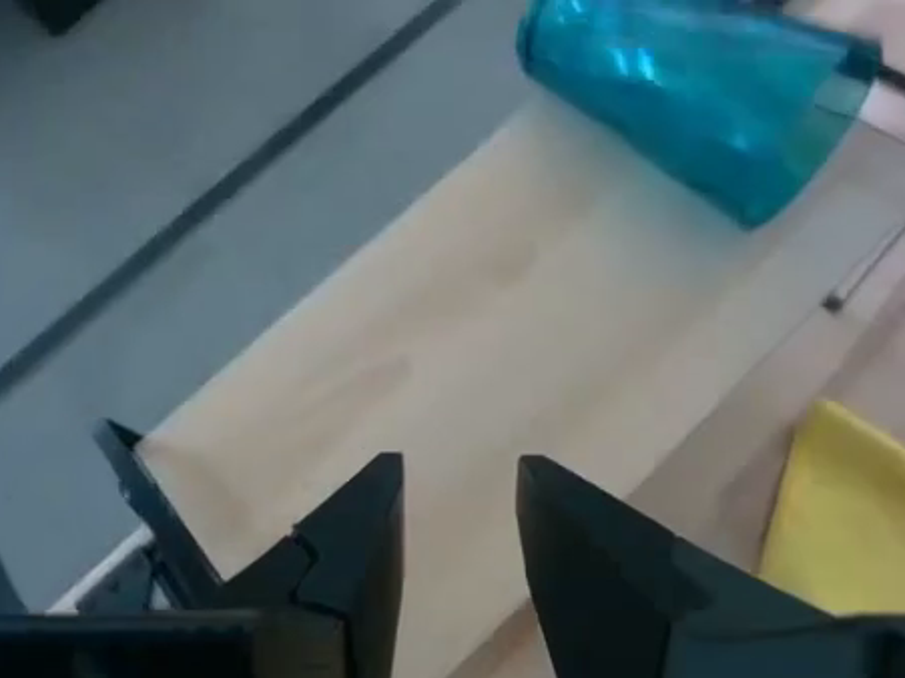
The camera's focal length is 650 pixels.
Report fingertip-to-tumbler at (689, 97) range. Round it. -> ~0.26 m
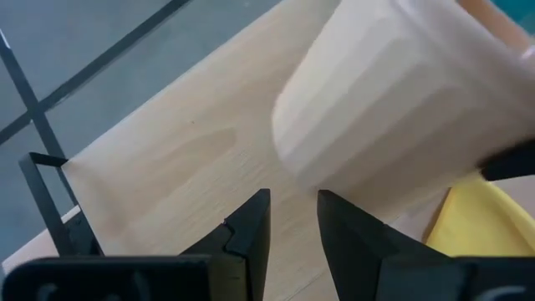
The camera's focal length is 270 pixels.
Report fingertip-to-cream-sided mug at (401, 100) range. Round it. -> ~0.05 m
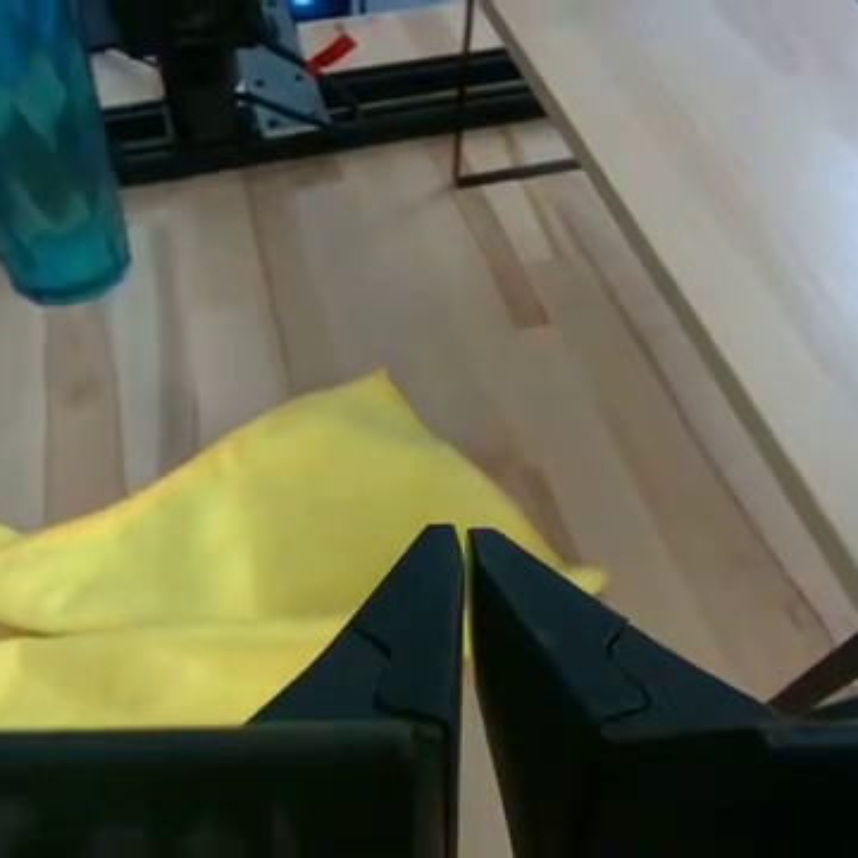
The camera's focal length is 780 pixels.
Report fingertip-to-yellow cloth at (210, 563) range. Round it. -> ~0.29 m
